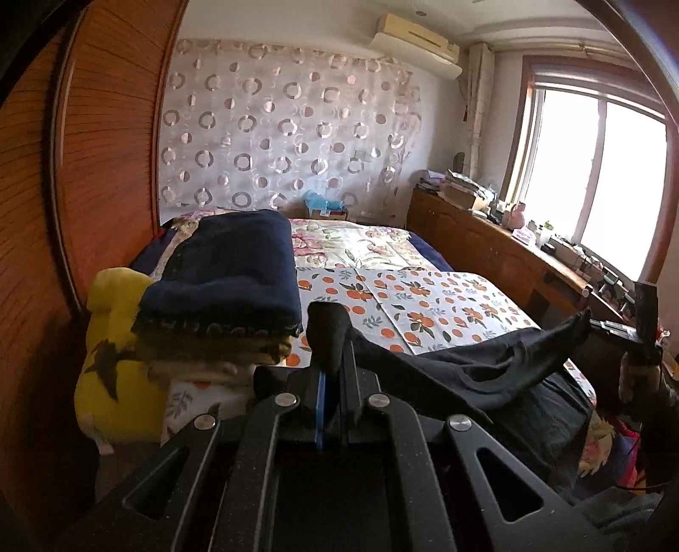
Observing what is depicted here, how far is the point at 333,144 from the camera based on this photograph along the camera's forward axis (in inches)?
73.08

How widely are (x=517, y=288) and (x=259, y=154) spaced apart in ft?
6.548

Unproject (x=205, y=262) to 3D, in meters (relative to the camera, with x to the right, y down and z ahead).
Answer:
(-0.154, -0.031, 0.290)

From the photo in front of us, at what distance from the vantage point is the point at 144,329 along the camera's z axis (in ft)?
0.681

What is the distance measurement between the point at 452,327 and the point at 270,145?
1.866 m

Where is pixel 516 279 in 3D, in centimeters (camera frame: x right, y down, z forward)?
(112.0, -5.3, 133.0)

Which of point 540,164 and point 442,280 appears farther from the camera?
point 540,164

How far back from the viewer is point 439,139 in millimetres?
2024

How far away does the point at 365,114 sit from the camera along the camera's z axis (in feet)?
5.786

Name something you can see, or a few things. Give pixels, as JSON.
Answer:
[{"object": "black T-shirt", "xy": [467, 369]}]

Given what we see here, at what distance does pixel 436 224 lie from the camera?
2.008 m

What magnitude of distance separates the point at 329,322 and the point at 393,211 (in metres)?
2.335

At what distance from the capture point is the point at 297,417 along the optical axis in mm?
70

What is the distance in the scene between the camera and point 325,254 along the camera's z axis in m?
1.143

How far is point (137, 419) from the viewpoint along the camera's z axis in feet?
0.757

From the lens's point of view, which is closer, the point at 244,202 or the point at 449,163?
the point at 244,202

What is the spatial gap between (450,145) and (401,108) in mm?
628

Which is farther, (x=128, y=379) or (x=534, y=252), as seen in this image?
(x=534, y=252)
